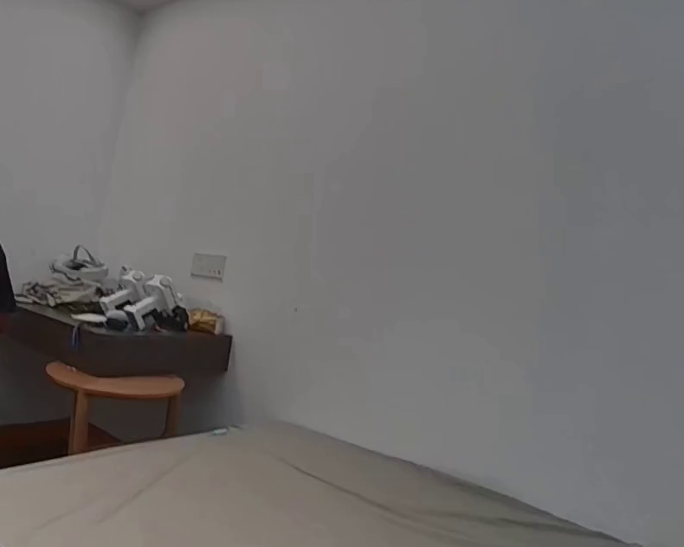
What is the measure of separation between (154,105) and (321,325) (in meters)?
1.385

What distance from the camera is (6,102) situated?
1749mm

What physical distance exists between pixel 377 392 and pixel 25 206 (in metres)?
1.692

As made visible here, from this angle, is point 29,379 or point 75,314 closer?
point 75,314

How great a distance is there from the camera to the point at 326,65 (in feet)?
5.711

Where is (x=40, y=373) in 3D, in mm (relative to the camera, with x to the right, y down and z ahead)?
(-1384, 433, 1931)

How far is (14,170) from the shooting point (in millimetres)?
1812

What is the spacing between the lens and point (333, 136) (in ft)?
5.566

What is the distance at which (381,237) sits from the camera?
1.575 m

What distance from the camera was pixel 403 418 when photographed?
4.795 ft

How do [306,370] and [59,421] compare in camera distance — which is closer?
[306,370]

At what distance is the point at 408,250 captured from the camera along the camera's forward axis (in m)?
1.527

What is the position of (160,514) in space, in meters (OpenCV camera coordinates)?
(-0.328, 0.451, 0.796)

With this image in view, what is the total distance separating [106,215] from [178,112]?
64.4 cm

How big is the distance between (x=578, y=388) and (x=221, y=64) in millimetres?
1807

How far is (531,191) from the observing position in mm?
1376

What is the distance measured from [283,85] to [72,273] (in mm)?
1167

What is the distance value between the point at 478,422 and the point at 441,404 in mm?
124

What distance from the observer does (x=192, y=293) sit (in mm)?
1927

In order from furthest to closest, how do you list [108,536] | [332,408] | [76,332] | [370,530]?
1. [332,408]
2. [76,332]
3. [370,530]
4. [108,536]

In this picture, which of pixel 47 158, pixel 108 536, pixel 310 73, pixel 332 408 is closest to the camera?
pixel 108 536

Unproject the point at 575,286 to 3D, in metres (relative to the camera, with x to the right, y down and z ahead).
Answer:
(0.645, 0.010, 1.287)

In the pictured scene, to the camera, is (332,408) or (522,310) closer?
(522,310)
